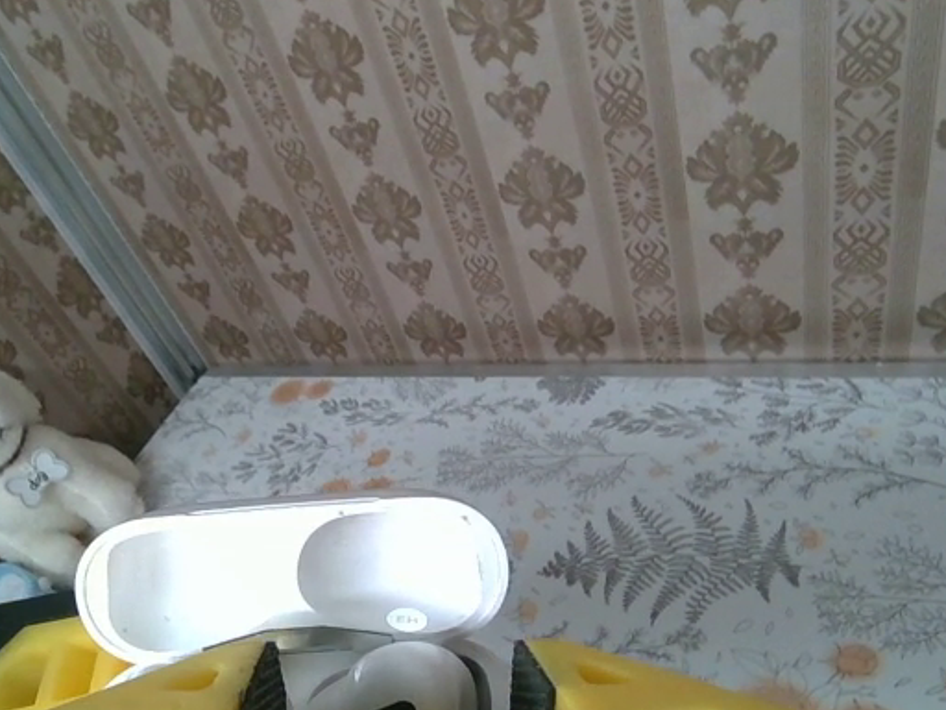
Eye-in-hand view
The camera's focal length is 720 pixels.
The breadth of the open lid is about 1.7 centimeters.
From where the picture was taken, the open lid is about 9.9 centimeters away.
